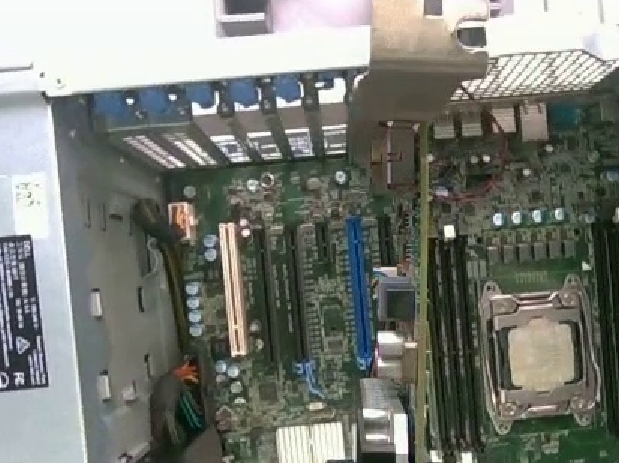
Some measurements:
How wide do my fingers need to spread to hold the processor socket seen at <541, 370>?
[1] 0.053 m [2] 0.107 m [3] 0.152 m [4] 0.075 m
4
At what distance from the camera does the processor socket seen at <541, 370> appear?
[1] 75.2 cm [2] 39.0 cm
2
